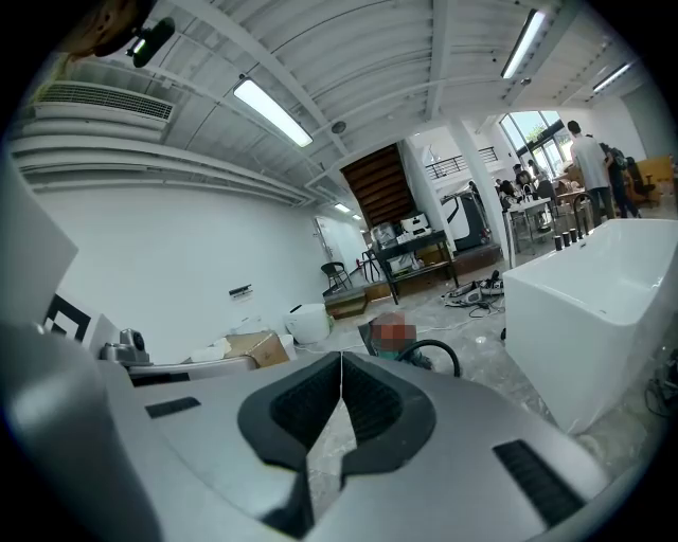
Along the camera's viewing axis, the hose at 432,342 is 0.89 m out.
Seen from the camera, of the spot at pixel 322,269 and the spot at pixel 460,228 the further one is the spot at pixel 322,269.
From the viewpoint of this photo, the spot at pixel 251,232 is 2.29 m away.
Between the spot at pixel 359,338 and the spot at pixel 314,274, the one closer to the camera is the spot at pixel 359,338.
Of the spot at pixel 435,256 and the spot at pixel 310,222, the more remote from the camera is the spot at pixel 310,222.
